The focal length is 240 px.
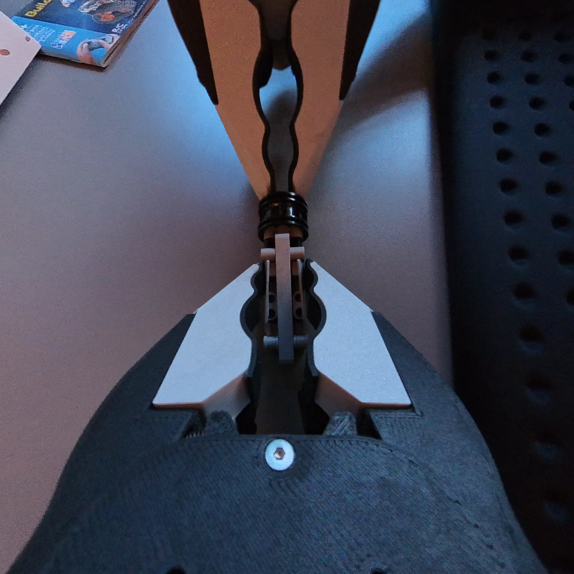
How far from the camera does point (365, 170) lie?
0.17 metres

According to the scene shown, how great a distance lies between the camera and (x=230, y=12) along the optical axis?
10.4 cm

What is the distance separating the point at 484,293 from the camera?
0.13m

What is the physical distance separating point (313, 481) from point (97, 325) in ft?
0.54

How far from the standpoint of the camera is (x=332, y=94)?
0.386 feet

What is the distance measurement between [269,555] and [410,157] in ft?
0.70

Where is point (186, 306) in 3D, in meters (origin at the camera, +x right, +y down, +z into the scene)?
(-0.064, 0.012, 0.153)

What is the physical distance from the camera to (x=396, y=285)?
0.489 ft

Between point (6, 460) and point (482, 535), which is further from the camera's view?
point (6, 460)

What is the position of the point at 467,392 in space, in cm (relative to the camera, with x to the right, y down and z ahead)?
(9.1, 5.3, 12.2)

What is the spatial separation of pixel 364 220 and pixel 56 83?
0.30m

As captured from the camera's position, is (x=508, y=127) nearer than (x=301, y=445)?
No

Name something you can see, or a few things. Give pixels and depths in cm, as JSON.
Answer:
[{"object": "grey table", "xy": [108, 217], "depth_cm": 17.4}, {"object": "black ribbed wheel", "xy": [282, 217], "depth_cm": 13.3}, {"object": "grey toy-brick beam assembly", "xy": [284, 304], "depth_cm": 12.9}, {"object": "white sheet", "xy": [12, 62], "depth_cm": 20.9}, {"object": "blue printed booklet", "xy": [84, 31], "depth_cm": 22.7}]

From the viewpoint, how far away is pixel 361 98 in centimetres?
19.2

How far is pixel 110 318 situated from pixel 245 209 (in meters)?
0.11

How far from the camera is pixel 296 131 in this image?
0.12 m

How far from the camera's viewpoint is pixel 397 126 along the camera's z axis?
0.18 meters

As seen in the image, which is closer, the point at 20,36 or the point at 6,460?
the point at 6,460
